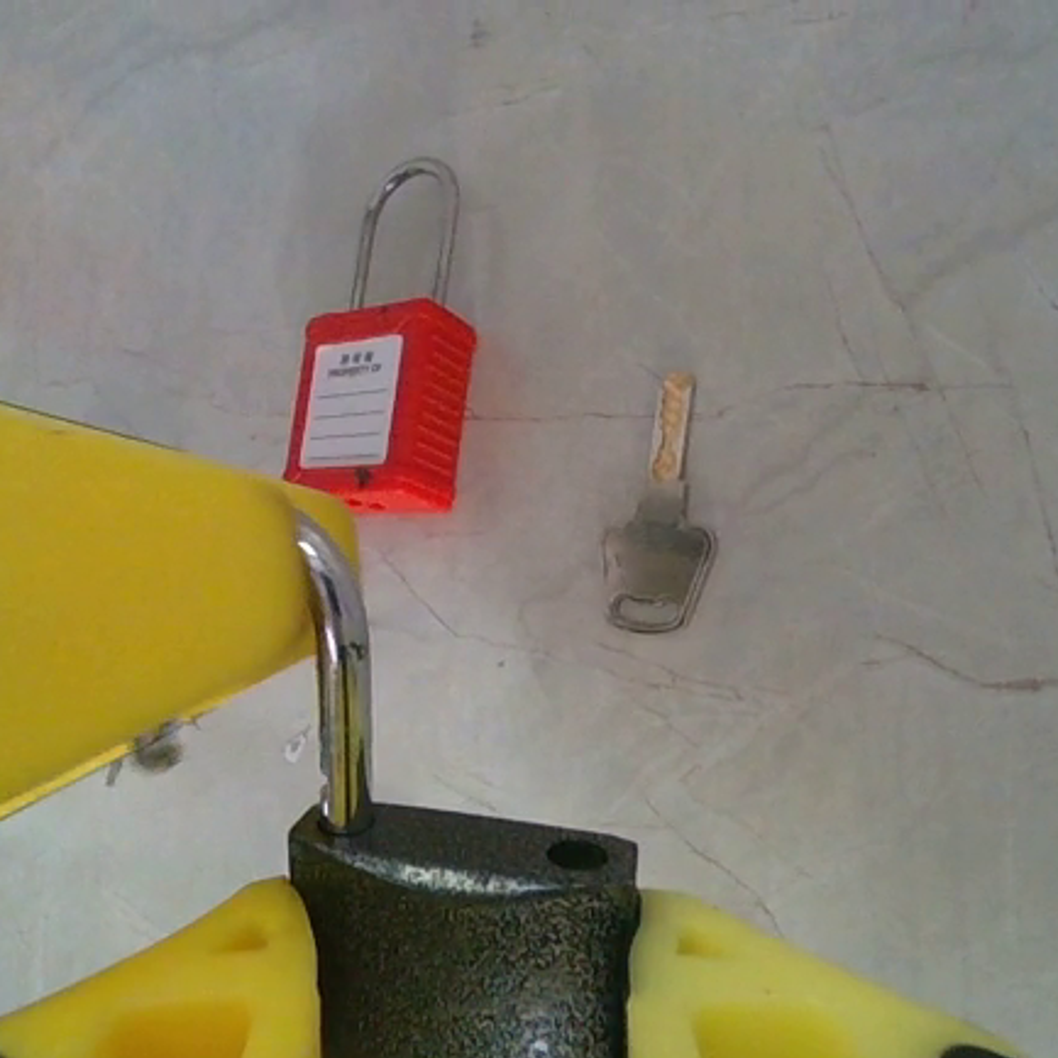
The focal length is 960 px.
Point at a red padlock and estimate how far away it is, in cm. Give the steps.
Pixel: (387, 367)
Endpoints: (312, 322), (474, 346)
Apparent span = sqrt((474 - 312)**2 + (346 - 322)**2) = 164 px
True span ~ 4.0 cm
Depth = focal length * true span / apparent span = 960 * 4.0 / 164 = 23.4 cm
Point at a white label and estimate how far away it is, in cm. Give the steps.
Pixel: (345, 426)
Endpoints: (342, 465), (360, 339)
Apparent span = sqrt((360 - 342)**2 + (465 - 339)**2) = 127 px
True span ~ 3.0 cm
Depth = focal length * true span / apparent span = 960 * 3.0 / 127 = 22.7 cm
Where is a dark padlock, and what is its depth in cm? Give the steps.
Pixel: (475, 939)
Endpoints: (289, 837), (633, 848)
Apparent span = sqrt((633 - 289)**2 + (848 - 837)**2) = 344 px
True span ~ 3.1 cm
Depth = focal length * true span / apparent span = 960 * 3.1 / 344 = 8.7 cm
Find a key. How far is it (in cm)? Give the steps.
Pixel: (658, 555)
Endpoints: (659, 399), (659, 631)
Apparent span = 631 - 399 = 232 px
True span ~ 4.7 cm
Depth = focal length * true span / apparent span = 960 * 4.7 / 232 = 19.4 cm
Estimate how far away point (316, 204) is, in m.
0.271
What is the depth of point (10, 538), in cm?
6.5
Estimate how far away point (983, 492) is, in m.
0.158
